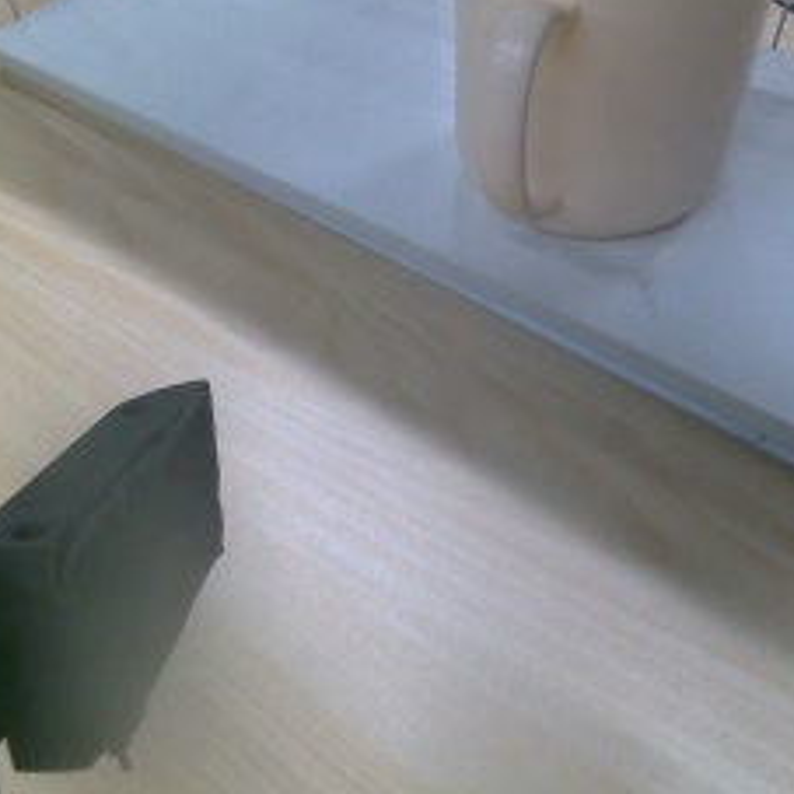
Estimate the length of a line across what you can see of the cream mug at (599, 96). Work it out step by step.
Physical size ≈ 7.4 cm
Endpoints: (456, 96), (739, 96)
Size in the image = 739 − 456 = 283 px
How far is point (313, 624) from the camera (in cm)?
17.9
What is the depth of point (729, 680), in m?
0.167
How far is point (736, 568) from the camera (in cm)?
18.1
